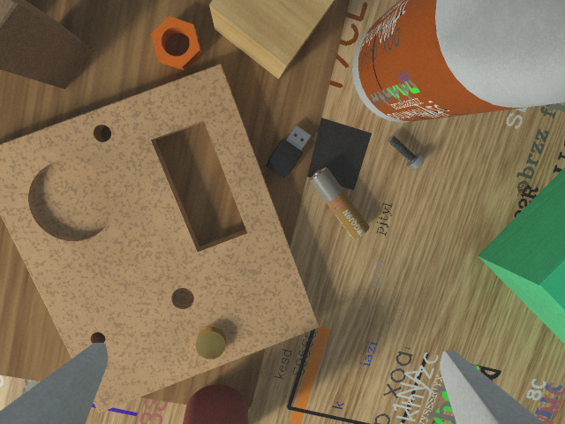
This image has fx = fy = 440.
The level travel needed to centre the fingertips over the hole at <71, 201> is 110 millimetres.
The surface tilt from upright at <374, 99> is 0 degrees.
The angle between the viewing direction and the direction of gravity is 10 degrees.
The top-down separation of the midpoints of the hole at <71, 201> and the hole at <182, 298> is 91 millimetres.
